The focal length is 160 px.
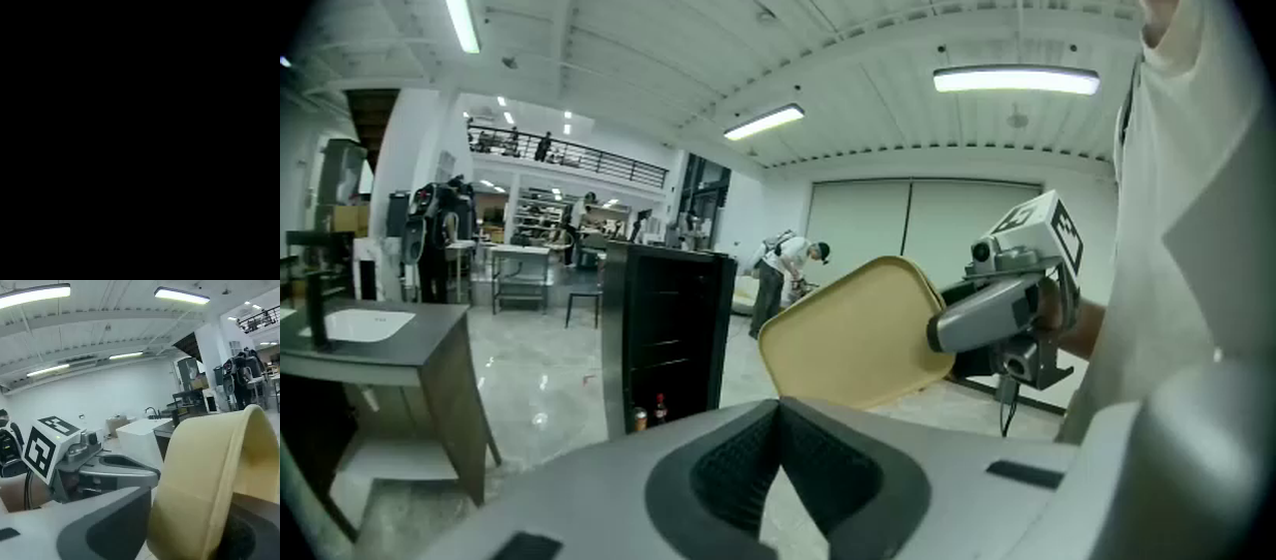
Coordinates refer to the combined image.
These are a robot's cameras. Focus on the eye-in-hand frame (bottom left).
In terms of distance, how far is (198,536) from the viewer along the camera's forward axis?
0.071m

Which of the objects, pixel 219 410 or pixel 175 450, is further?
pixel 219 410

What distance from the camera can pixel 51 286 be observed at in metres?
1.321

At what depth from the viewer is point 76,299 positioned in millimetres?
2001

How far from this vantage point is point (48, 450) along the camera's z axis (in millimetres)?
186

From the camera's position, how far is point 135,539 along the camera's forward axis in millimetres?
89

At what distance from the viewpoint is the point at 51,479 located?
0.632ft

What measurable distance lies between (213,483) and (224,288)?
3.802 metres

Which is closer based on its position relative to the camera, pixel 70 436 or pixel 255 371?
pixel 70 436

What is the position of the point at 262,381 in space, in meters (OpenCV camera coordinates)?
(2.835, -0.879, 2.887)

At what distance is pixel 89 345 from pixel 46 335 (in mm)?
1308

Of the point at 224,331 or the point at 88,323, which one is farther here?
the point at 224,331

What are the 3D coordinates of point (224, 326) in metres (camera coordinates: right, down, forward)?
(2.198, -2.528, 3.356)

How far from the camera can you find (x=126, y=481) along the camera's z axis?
196 millimetres

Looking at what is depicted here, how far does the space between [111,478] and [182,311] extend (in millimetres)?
4083

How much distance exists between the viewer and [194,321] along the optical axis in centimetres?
350.0

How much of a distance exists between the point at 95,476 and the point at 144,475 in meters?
0.060
